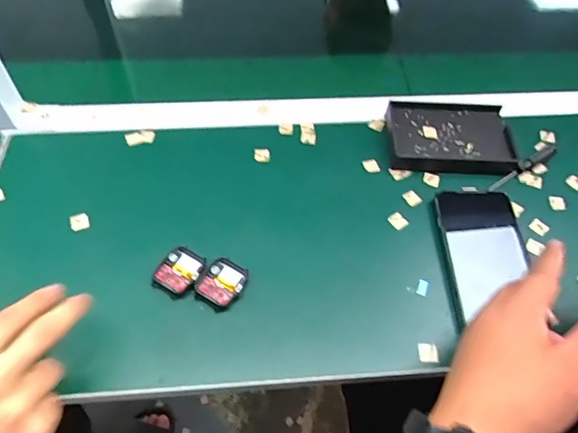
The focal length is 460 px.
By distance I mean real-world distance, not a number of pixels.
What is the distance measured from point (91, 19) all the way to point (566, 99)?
0.823m

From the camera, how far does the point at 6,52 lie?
0.838 m

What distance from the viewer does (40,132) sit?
0.530 m

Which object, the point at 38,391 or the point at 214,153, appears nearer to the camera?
the point at 38,391

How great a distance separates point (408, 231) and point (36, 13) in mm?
765

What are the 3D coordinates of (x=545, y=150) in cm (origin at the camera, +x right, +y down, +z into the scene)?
(29.1, -7.5, 52.1)

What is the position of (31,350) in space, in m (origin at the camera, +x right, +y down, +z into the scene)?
(-0.177, 0.092, 0.315)

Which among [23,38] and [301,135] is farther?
[23,38]

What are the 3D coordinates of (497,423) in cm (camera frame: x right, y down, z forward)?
(11.9, 11.8, 26.3)

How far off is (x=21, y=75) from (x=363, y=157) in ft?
1.569

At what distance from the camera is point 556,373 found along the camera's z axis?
0.902 ft

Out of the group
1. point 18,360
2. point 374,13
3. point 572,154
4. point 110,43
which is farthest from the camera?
point 374,13

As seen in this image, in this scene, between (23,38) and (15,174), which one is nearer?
(15,174)

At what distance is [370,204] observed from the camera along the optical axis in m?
0.492

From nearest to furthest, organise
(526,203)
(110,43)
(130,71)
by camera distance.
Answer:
(526,203) < (130,71) < (110,43)

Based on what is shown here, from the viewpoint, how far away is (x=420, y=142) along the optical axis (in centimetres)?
52.0

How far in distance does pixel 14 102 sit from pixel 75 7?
0.403 metres

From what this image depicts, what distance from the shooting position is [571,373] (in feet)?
0.899

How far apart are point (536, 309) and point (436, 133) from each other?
27.1cm

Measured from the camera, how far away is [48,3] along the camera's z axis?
81.0 cm

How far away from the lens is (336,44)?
129.3cm

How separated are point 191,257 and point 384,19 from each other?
902mm

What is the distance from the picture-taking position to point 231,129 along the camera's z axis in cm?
53.8
